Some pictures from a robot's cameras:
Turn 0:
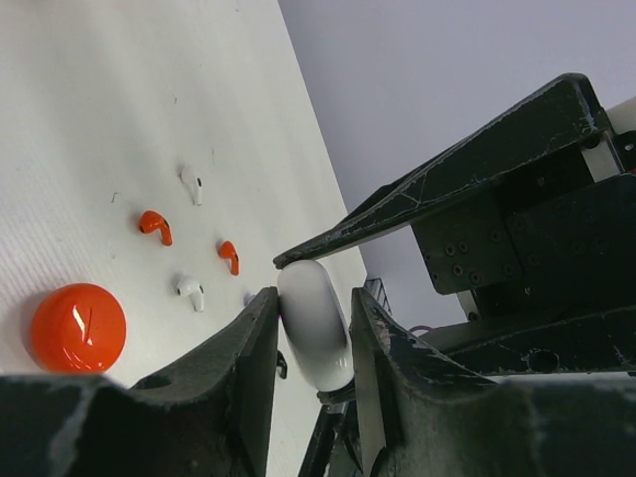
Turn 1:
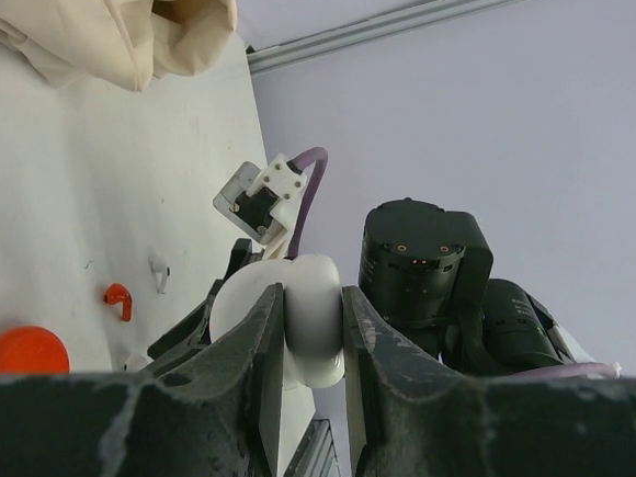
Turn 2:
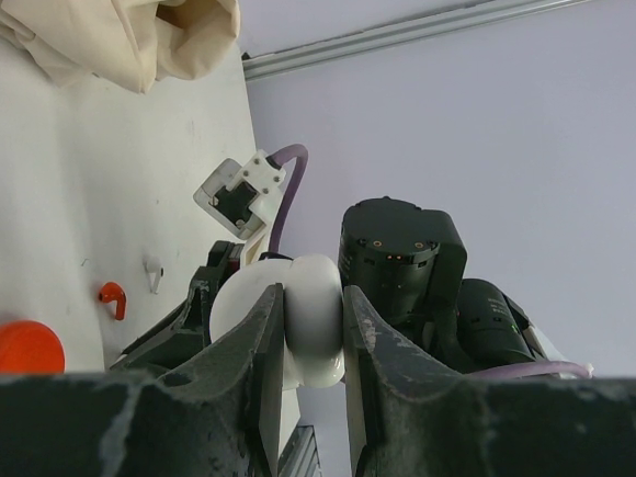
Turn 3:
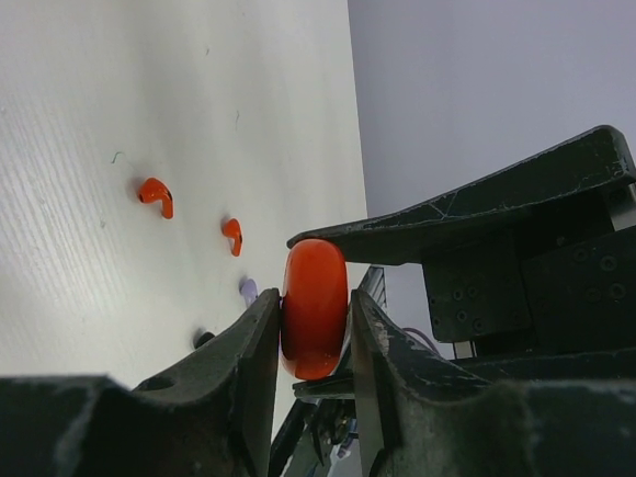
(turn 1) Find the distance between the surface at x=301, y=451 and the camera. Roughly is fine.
The depth is 0.65 metres.
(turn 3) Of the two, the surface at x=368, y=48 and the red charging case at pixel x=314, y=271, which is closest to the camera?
Should be the red charging case at pixel x=314, y=271.
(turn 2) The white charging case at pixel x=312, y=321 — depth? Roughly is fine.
0.14 metres.
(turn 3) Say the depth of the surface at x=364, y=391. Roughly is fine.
It's 0.10 metres away.
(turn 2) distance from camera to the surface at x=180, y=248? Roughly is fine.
Maybe 0.44 metres.
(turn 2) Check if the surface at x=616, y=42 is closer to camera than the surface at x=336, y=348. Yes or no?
no
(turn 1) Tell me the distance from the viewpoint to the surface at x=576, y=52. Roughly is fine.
Its depth is about 0.75 metres.
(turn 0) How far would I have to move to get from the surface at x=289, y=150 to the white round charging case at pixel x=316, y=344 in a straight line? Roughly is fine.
Approximately 0.47 metres.
